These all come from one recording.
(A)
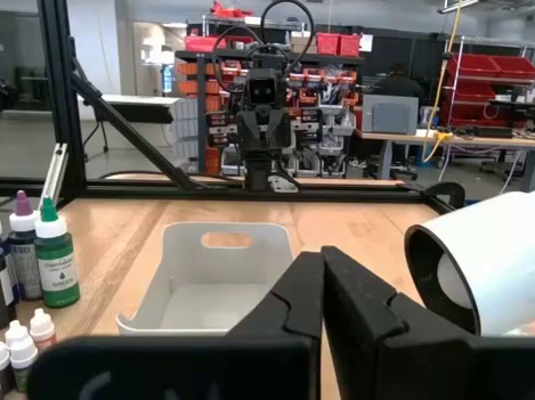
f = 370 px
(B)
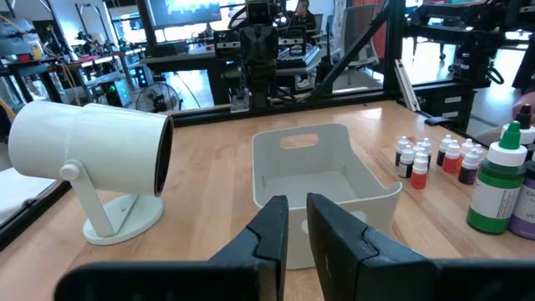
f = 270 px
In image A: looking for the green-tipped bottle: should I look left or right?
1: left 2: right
1
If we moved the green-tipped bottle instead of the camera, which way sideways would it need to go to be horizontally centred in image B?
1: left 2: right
1
